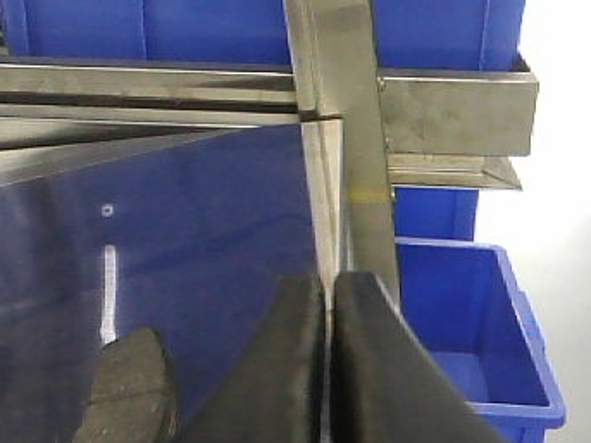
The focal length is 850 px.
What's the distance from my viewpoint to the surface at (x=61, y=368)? approx. 42.2 centimeters
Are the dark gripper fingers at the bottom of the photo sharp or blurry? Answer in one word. Blurry
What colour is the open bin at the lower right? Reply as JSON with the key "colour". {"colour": "blue"}
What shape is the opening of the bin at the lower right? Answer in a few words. Roughly rectangular, with rounded corners
